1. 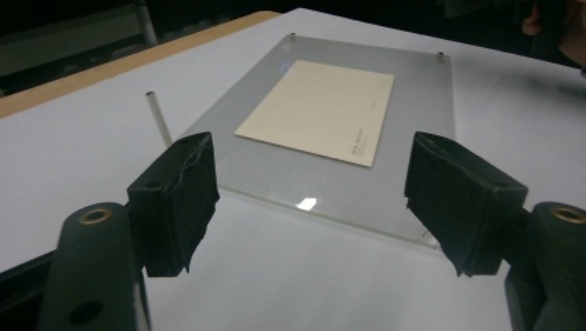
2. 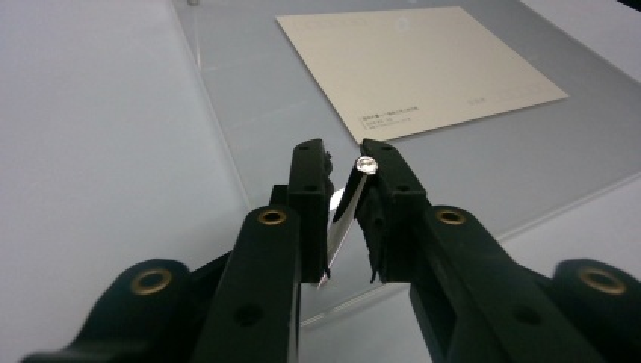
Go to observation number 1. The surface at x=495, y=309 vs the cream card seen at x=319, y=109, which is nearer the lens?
Looks like the surface at x=495, y=309.
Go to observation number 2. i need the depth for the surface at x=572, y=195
Looks like 7 inches.
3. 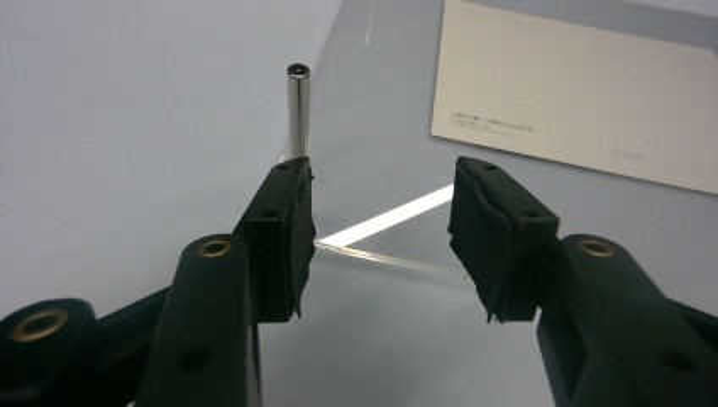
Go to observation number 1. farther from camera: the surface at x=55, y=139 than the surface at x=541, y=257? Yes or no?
Yes
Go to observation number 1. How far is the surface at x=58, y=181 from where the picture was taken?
Somewhere near 10 inches.
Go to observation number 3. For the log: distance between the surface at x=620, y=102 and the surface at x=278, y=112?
10 inches
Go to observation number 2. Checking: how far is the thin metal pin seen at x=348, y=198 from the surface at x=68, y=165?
Just about 5 inches.
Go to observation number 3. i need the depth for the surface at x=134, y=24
Roughly 10 inches.
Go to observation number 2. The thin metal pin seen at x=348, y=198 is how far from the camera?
4 inches.
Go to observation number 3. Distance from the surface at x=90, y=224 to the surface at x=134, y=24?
My estimate is 6 inches.
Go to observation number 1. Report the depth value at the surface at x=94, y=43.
Depth: 62 inches.
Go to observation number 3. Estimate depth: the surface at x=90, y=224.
Estimated at 7 inches.
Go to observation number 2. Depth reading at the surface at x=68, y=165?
Depth: 6 inches.
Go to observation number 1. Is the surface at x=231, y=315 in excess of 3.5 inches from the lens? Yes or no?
Yes
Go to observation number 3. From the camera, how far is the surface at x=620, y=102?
Somewhere near 10 inches.
